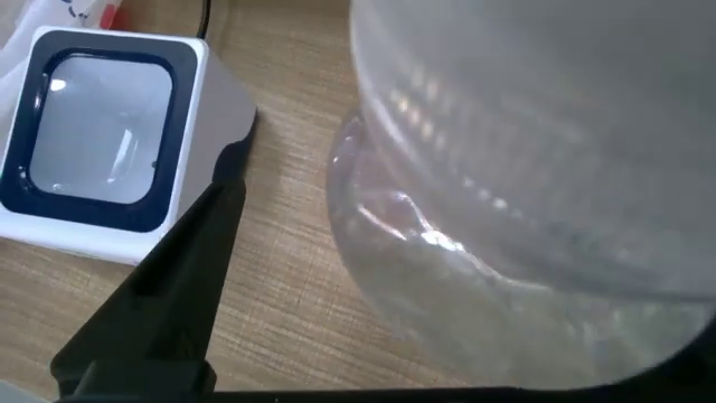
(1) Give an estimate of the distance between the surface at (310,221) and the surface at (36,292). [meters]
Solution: roughly 0.166m
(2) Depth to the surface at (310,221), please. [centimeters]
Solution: roughly 21.1cm
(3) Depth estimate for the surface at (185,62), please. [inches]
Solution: roughly 6.4in
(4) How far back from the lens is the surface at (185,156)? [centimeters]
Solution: roughly 15.7cm
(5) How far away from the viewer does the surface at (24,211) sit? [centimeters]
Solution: roughly 15.7cm
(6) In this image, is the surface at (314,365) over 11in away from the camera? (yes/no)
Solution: no
